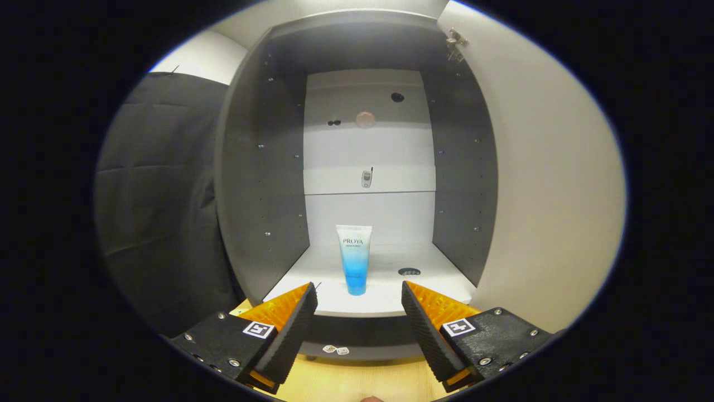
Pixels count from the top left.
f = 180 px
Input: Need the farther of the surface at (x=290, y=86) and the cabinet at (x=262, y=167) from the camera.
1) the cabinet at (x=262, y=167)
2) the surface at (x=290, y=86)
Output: 2
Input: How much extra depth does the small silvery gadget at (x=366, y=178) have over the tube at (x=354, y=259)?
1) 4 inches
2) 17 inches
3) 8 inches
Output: 3
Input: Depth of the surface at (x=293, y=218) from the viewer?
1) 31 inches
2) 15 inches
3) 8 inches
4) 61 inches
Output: 2
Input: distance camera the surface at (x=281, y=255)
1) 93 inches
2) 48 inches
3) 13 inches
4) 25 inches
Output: 3
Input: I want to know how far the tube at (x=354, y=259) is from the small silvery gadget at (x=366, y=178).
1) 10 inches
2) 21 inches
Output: 1
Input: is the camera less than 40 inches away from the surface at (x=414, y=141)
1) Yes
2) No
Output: 1
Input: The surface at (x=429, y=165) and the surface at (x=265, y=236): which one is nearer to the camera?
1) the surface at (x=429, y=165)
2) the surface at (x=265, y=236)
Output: 2
